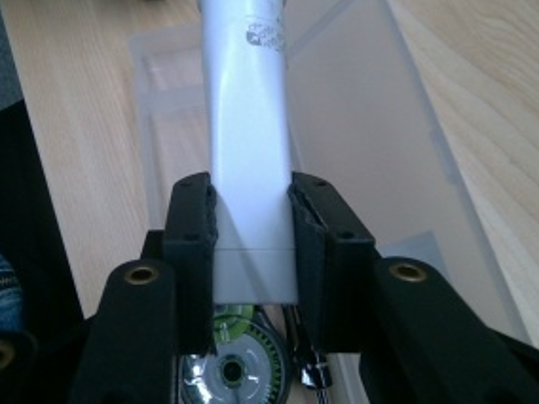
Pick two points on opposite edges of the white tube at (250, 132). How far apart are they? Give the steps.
Actual size ≈ 2.0 cm
Opposite edges: (210, 134), (286, 132)
Apparent size = √((286 - 210)² + (134 - 132)²) = 76 px
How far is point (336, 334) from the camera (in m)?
0.077
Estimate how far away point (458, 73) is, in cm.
23.3
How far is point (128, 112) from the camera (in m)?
0.239
